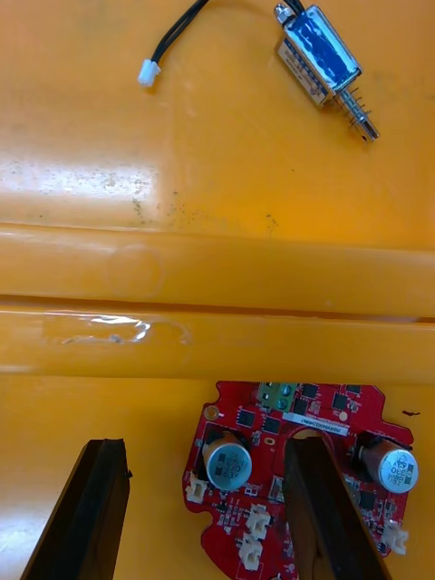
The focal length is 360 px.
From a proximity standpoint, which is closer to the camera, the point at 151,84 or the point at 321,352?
the point at 321,352

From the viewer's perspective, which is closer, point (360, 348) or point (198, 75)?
point (360, 348)

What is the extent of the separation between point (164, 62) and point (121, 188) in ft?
0.169

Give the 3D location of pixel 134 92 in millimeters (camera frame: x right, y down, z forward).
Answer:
(-29, -72, 136)

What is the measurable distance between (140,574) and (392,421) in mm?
124

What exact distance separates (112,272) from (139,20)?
11.4cm

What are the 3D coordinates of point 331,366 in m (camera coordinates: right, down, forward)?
(0.028, 0.019, 0.081)

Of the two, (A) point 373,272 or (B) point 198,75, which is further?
(B) point 198,75

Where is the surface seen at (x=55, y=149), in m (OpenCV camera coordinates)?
(-0.059, -0.050, 0.135)

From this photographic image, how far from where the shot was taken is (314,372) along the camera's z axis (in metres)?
0.081

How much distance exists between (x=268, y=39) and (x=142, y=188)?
77mm

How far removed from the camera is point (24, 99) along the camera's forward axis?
0.438 feet

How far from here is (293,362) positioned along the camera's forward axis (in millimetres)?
80

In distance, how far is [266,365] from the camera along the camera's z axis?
3.13 inches

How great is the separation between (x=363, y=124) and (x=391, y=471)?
5.09 inches

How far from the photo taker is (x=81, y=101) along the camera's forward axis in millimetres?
135

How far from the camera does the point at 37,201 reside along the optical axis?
0.445 feet

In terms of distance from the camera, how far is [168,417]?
144mm

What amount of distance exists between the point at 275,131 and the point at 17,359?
0.395 feet

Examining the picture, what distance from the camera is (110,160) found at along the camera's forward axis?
0.137 meters

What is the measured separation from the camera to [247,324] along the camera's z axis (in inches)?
3.09
